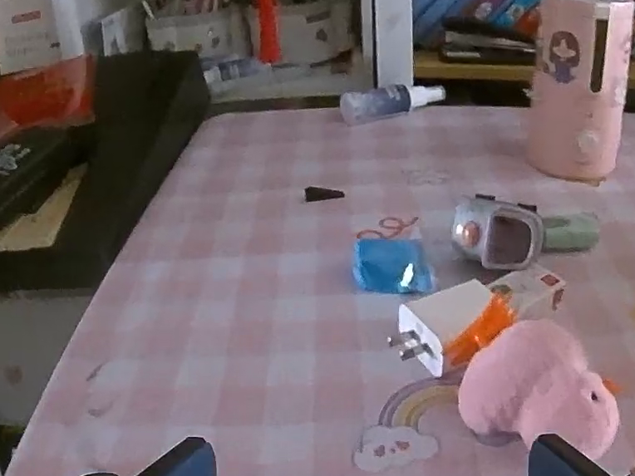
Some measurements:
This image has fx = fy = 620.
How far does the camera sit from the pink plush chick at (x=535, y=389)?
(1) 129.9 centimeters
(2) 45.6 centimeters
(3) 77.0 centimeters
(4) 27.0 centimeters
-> 4
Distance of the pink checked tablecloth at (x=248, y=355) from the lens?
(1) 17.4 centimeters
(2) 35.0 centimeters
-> 2
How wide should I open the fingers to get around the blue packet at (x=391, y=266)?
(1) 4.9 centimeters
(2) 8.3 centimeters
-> 1
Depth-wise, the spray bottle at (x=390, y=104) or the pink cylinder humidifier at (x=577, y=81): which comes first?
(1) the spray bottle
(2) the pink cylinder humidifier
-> 2
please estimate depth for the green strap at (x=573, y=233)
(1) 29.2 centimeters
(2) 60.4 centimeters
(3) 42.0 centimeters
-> 3
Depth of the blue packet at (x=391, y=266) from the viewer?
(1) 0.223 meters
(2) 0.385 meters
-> 2
